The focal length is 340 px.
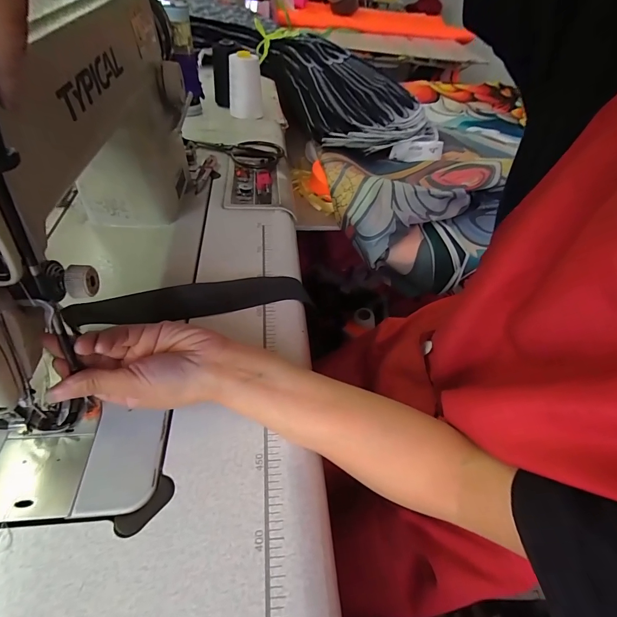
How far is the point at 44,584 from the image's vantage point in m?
0.198

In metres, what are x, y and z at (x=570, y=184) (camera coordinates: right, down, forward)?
(0.145, -0.068, 0.195)

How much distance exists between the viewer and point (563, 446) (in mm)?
176

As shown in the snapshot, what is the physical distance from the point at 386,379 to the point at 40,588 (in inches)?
14.82

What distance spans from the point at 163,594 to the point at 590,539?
0.229m

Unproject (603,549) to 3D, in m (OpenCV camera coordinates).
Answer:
(0.130, 0.107, 0.152)

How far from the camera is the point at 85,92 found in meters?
0.249

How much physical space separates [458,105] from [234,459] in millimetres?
1590

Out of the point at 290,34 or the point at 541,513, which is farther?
the point at 290,34

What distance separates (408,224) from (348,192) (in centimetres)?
14.0

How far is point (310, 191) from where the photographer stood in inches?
32.06

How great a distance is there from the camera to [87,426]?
0.855ft

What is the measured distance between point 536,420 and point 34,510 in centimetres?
31.8

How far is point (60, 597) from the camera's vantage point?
194mm

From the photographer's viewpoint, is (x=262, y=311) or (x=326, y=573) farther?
(x=262, y=311)

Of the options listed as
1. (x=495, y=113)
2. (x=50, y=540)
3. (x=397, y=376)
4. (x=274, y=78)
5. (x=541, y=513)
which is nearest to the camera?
(x=541, y=513)

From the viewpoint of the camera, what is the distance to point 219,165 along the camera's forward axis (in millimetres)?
559

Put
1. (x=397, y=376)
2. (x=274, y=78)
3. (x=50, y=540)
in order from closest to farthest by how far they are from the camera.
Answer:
(x=50, y=540)
(x=397, y=376)
(x=274, y=78)

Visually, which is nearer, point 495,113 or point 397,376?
point 397,376

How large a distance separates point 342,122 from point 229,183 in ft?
1.700

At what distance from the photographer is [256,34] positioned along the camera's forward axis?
98.1 centimetres

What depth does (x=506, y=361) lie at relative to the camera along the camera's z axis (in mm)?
260

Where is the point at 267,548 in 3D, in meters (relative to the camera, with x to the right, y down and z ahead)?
(-0.027, 0.157, 0.219)
